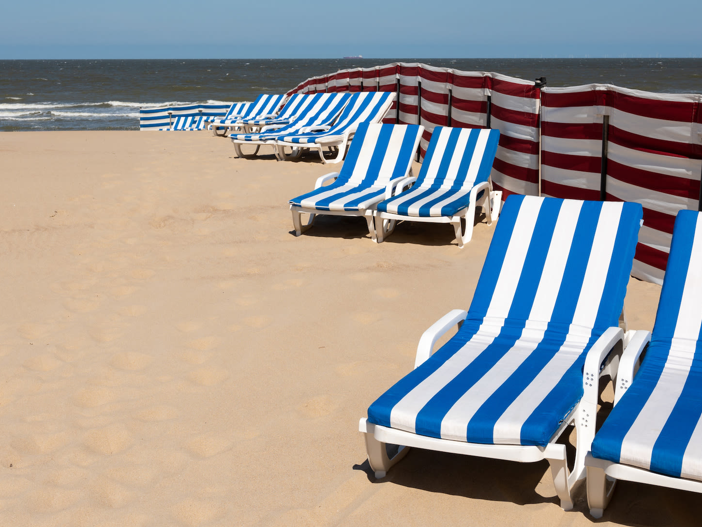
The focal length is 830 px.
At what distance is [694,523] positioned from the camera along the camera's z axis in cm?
285

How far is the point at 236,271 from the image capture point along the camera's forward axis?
227 inches

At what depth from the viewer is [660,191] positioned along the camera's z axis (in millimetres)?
5467

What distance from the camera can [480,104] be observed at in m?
8.25

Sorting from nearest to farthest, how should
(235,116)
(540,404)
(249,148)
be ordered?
1. (540,404)
2. (249,148)
3. (235,116)

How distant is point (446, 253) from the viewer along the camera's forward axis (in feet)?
20.5

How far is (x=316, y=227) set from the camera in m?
7.10

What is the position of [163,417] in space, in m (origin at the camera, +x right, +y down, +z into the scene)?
(-0.81, 0.66, 3.54)

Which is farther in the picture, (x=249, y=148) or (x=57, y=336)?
(x=249, y=148)

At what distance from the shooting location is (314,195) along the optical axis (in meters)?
6.90

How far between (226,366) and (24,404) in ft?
3.20

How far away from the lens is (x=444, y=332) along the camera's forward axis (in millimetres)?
3583

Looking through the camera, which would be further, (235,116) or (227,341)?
(235,116)

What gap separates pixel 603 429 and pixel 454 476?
2.06 feet

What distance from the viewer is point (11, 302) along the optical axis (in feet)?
16.7

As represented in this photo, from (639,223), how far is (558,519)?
1615 mm

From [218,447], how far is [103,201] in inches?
216

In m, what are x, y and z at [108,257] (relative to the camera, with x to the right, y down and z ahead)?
(-1.84, -0.04, 6.13)

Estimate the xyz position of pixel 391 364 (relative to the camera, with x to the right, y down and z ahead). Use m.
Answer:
(0.19, 0.50, 4.13)

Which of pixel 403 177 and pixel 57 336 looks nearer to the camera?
pixel 57 336

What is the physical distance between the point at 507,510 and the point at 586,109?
13.0 feet

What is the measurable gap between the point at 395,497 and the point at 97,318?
2.47 m

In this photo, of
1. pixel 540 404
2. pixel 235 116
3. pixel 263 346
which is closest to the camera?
pixel 540 404
